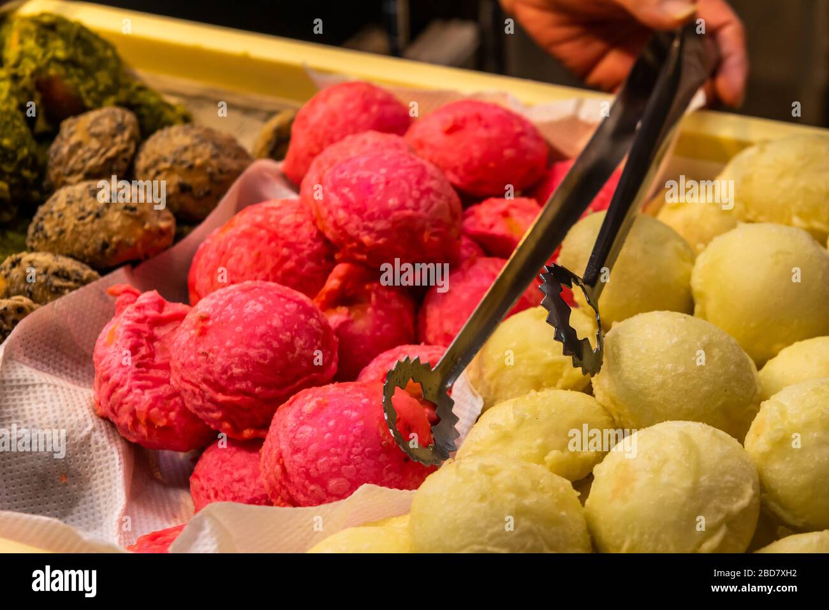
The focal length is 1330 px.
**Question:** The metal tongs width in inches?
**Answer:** Edge to edge, the metal tongs spans 1.5 inches.

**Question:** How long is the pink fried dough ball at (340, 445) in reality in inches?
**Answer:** The true length of the pink fried dough ball at (340, 445), not its pixel size, is 2.5 inches.

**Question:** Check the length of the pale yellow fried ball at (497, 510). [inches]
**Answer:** The physical length of the pale yellow fried ball at (497, 510) comes to roughly 2.2 inches.

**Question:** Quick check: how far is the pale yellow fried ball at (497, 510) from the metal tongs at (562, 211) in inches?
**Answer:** The real-world distance between the pale yellow fried ball at (497, 510) and the metal tongs at (562, 211) is approximately 7.0 inches.

